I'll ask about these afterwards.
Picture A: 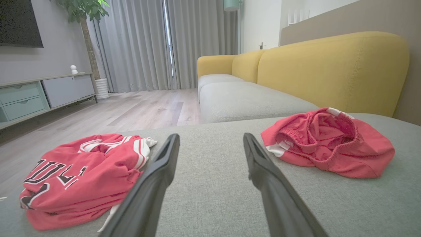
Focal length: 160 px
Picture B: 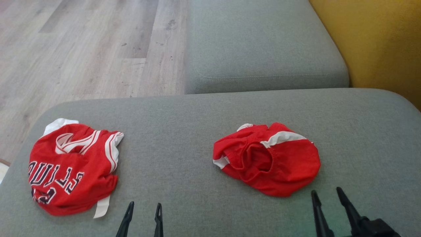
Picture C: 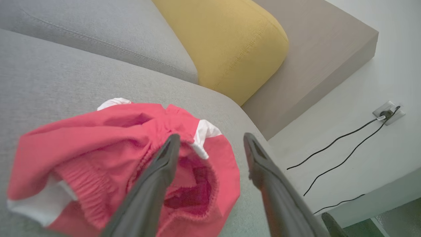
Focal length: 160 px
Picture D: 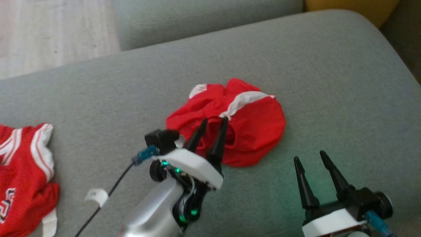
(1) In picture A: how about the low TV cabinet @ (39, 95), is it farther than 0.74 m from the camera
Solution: yes
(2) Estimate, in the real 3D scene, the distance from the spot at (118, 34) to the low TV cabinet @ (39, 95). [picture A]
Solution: The straight-line distance between the spot at (118, 34) and the low TV cabinet @ (39, 95) is 2.3 m.
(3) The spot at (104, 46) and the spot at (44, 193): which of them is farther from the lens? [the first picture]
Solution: Of the spot at (104, 46) and the spot at (44, 193), the more remote from the camera is the spot at (104, 46).
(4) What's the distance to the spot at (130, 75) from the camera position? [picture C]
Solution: Along the camera's viewing axis, the spot at (130, 75) is 0.3 m out.
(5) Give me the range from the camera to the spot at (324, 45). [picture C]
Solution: The spot at (324, 45) sits 0.7 m from the camera.
